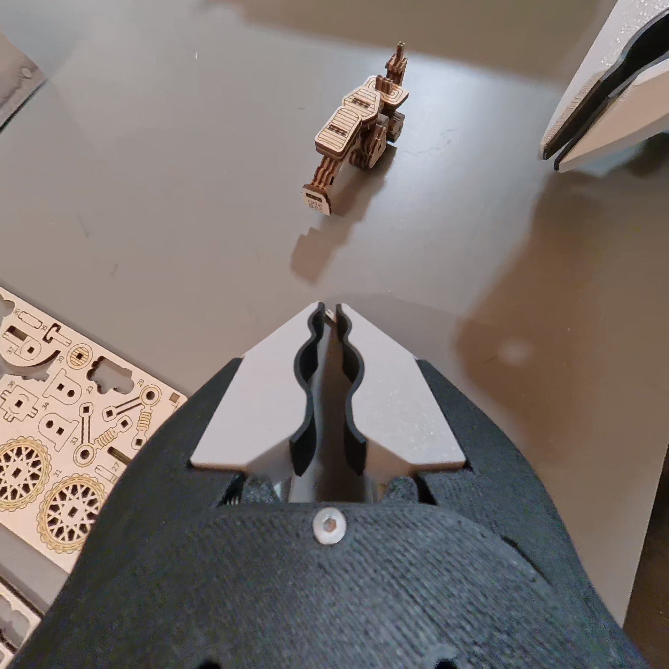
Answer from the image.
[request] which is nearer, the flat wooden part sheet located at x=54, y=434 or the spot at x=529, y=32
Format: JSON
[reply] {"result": "flat wooden part sheet located at x=54, y=434"}
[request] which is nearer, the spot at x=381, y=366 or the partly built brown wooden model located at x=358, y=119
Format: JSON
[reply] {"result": "spot at x=381, y=366"}
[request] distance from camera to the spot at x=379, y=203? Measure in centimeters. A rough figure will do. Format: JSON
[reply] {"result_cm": 17}
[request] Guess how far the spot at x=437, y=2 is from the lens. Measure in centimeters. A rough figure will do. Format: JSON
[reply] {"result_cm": 20}
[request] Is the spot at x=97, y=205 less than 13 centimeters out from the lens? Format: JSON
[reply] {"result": false}
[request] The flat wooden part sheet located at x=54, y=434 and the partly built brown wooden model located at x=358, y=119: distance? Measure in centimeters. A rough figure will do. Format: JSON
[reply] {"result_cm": 22}
